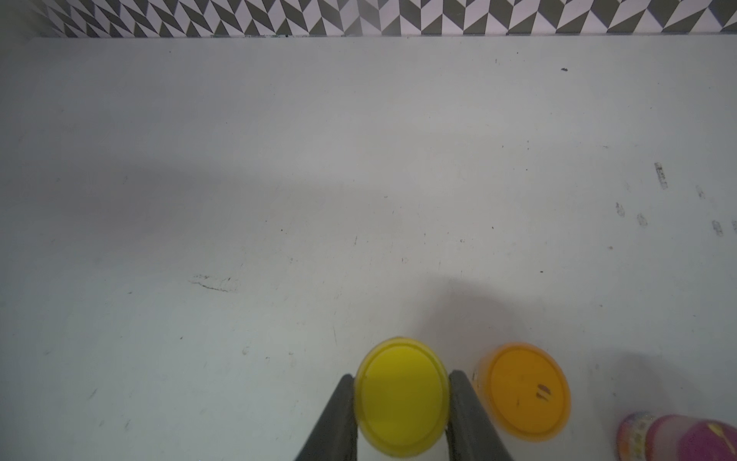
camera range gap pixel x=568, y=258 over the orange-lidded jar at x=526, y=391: 0.059 metres
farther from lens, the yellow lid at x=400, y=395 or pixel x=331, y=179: Pixel x=331, y=179
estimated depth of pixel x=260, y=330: 0.162 metres
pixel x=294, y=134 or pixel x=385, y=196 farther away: Pixel x=294, y=134
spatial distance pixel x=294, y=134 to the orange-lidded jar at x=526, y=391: 0.255 metres
